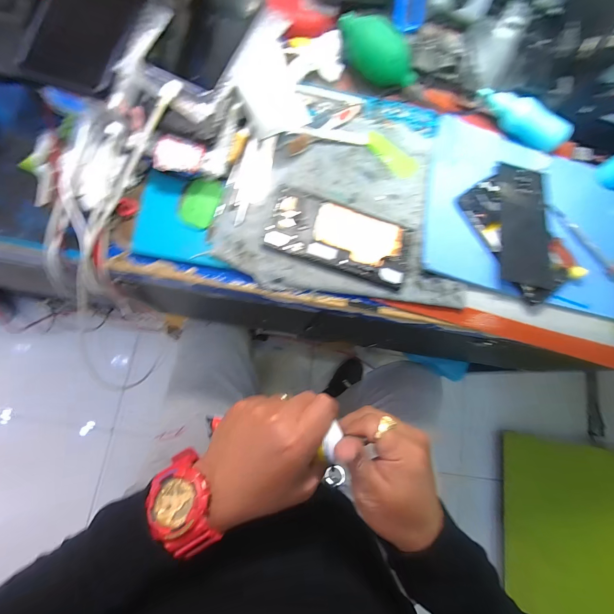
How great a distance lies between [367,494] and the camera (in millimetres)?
242

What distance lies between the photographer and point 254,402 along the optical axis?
0.883 feet

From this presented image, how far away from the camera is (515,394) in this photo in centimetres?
137.1

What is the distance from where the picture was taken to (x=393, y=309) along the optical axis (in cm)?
36.0

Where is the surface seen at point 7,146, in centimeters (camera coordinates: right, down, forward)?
(-31.2, -16.7, 32.9)

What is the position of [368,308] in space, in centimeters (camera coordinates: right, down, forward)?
(7.1, 0.2, 35.8)

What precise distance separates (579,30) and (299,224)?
18.03 inches

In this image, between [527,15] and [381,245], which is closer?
[381,245]

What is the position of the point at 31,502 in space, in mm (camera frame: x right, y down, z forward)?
(-1281, 909, 1379)

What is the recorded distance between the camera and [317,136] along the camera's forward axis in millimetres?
381

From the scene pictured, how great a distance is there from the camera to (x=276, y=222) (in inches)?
13.71

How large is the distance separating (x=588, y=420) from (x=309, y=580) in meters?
1.526

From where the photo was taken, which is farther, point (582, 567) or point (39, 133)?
point (582, 567)

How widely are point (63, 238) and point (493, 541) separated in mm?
1495

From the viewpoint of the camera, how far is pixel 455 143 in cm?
39.8

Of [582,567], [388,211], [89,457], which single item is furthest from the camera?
[89,457]

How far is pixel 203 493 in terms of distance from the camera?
23.0 cm

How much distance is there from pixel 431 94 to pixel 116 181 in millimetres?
406

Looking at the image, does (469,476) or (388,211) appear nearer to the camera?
(388,211)

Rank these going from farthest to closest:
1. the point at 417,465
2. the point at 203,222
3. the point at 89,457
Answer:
1. the point at 89,457
2. the point at 203,222
3. the point at 417,465

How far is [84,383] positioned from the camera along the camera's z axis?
1443mm

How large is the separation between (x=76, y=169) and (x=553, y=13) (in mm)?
673

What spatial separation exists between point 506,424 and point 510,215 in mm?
1417
